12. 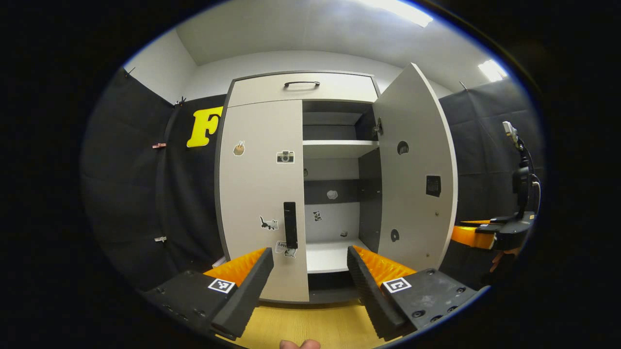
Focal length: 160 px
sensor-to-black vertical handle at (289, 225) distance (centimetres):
37.6
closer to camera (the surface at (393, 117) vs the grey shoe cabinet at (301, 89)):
surface at (393, 117)
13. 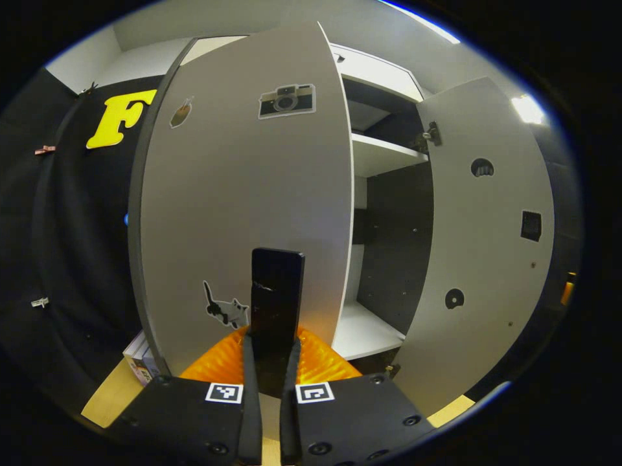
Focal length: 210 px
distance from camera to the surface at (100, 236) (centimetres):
44.5
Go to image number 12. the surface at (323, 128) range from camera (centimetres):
73.9
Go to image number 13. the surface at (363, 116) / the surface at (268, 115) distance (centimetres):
48.0
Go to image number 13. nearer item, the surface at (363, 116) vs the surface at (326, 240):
surface at (326, 240)
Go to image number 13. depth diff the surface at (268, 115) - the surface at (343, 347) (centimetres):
-24.5
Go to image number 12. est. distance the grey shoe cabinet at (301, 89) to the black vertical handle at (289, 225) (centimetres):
47.6
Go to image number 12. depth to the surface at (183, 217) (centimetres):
74.4
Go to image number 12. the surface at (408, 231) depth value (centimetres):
27.4
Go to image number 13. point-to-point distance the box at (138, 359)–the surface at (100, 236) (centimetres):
51.2
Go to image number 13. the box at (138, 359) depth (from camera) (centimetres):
28.4
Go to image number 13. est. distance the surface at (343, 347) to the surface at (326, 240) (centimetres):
37.6
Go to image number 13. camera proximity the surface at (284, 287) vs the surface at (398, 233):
surface at (284, 287)
